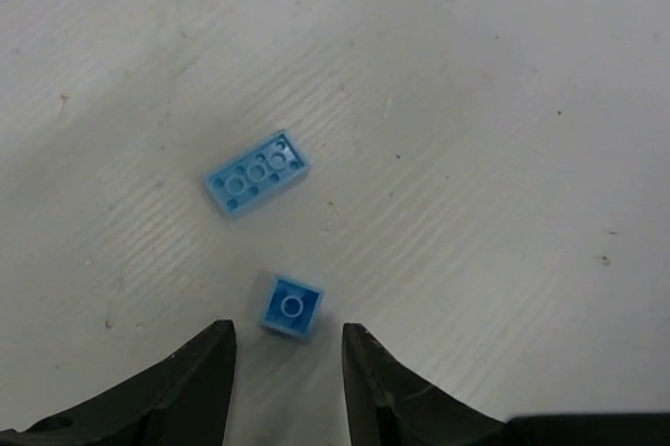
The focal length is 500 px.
Tell me the along-axis distance from the gripper's tips to the small pale blue lego @ (292, 309). A rough figure will do.
9 mm

Check whether the small blue brick @ (264, 170) sits less than 26 mm away from the jaw tips.
no

